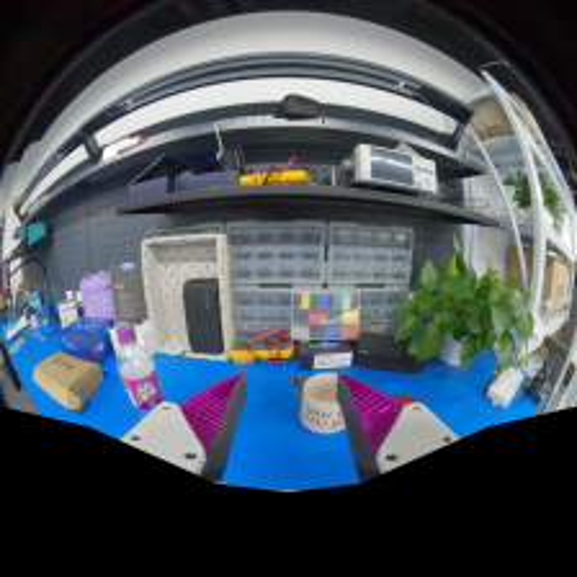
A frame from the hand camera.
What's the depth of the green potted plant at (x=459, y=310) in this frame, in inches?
17.7 inches
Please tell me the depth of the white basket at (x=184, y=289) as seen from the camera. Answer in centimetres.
55.1 centimetres
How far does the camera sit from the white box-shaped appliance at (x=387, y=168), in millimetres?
398 millimetres
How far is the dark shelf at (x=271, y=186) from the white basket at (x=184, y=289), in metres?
0.342 metres
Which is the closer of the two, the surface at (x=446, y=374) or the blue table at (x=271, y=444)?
the blue table at (x=271, y=444)
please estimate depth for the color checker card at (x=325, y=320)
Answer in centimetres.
61.0 centimetres
